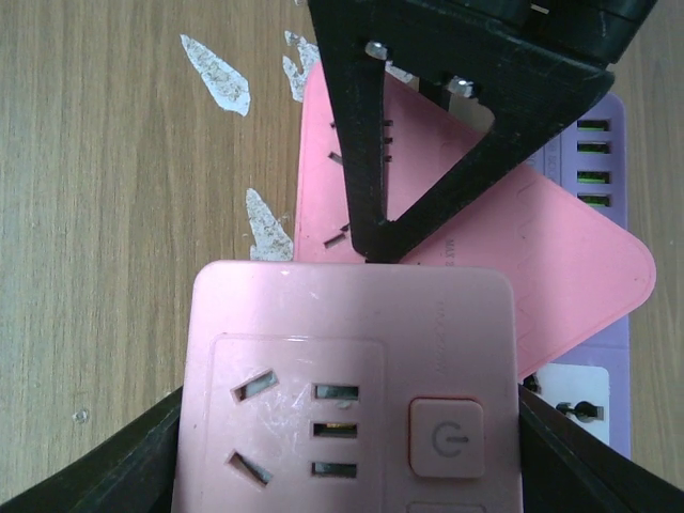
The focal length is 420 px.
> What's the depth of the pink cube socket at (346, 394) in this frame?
0.073 m
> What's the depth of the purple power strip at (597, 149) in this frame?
0.173 m
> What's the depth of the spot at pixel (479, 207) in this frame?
0.137 m
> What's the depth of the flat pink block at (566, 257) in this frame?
0.133 m
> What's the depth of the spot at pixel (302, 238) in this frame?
0.147 m
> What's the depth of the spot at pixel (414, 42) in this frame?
0.084 m
